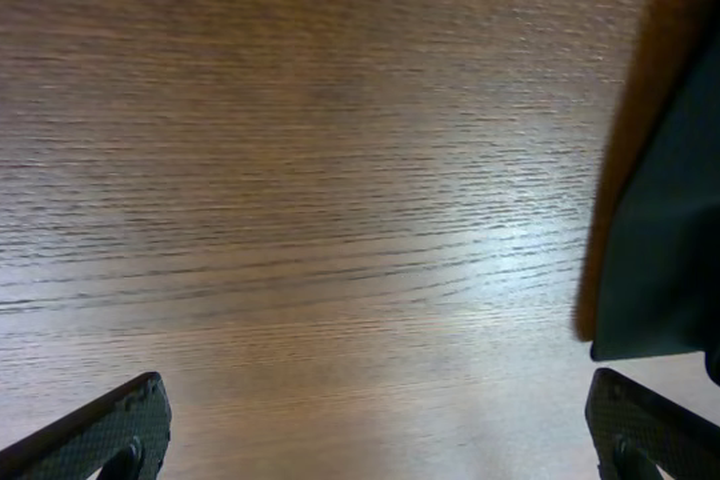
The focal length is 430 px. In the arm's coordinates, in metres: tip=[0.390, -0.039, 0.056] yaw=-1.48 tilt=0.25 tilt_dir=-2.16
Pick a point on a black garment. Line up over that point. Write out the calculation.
Black garment: at (704, 272)
Spot straight below the gripper: (340, 228)
Gap right in the picture ≈ 0.156 m
Gap up in the picture ≈ -0.035 m
Picture right, in the arm's axes = (cos(yaw), sin(yaw)) = (cos(-1.48), sin(-1.48)) = (0.091, -0.996)
Picture up, in the arm's axes = (-sin(yaw), cos(yaw)) = (0.996, 0.091)
Move = gap right · picture right + gap up · picture up = 0.156 · (0.091, -0.996) + (-0.035) · (0.996, 0.091) = (-0.021, -0.159) m
Goal = tip + move = (0.390, -0.039) + (-0.021, -0.159) = (0.369, -0.198) m
Length of the move = √((-0.021)² + (-0.159)²) = 0.160 m
Already lined up (within 0.02 m)? 0.160 ≥ 0.02, so no
